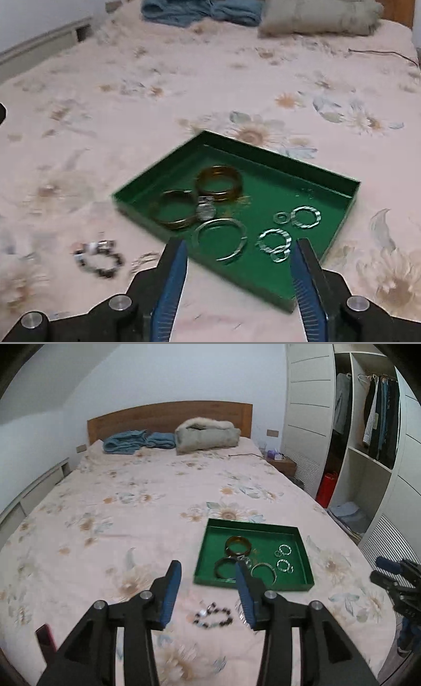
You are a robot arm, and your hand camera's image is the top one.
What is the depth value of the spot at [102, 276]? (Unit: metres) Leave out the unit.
0.359
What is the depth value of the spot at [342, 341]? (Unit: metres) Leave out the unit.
0.058
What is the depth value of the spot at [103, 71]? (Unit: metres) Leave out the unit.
1.081
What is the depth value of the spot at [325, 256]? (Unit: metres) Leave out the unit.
0.336
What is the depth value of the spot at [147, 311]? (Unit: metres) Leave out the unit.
0.075
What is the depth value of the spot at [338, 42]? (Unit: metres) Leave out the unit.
1.113
